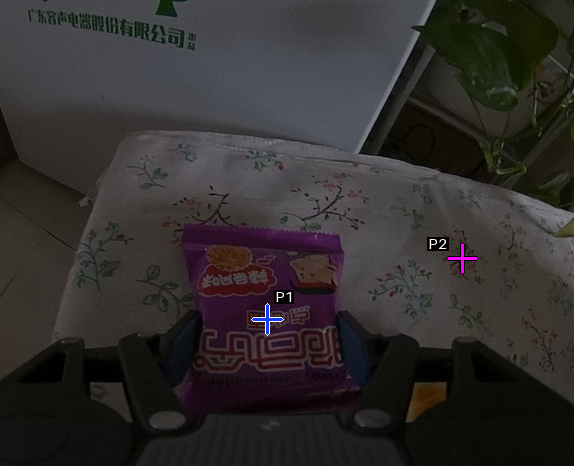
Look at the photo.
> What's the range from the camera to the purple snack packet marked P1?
13.2 cm
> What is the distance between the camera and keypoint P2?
25.0 cm
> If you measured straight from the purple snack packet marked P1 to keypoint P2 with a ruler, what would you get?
18.8 cm
